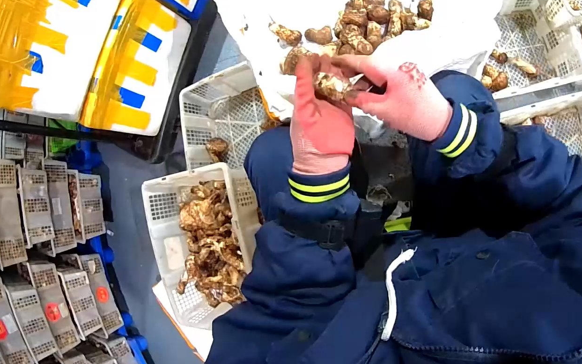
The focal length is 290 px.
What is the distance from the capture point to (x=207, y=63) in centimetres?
108.7

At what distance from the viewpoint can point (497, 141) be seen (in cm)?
24.7

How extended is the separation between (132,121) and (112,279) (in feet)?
3.42

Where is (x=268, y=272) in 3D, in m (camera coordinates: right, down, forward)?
(-0.026, 0.105, 0.319)

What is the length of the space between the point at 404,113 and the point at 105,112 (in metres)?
0.80

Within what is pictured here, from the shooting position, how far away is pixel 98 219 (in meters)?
1.13

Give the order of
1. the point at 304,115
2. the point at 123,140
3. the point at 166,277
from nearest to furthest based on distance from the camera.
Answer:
the point at 304,115, the point at 166,277, the point at 123,140

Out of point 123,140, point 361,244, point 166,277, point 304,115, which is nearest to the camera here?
point 304,115

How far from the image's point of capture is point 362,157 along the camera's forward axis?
86.9 cm

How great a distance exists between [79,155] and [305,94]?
157.3 cm

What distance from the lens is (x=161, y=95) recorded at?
0.90m

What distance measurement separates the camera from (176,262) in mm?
870

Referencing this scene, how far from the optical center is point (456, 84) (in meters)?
0.39

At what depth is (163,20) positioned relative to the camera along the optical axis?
30.19 inches

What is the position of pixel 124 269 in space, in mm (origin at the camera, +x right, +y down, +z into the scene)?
(-903, 500, 1325)

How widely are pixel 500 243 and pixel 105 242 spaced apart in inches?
67.55

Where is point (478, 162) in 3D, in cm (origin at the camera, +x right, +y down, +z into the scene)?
(19.5, -1.5, 25.5)

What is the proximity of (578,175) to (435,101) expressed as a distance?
211 millimetres

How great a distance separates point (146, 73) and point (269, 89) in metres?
0.56

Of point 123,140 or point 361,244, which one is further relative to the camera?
point 123,140

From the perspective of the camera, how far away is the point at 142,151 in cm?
93.7

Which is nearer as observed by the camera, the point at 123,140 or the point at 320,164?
the point at 320,164
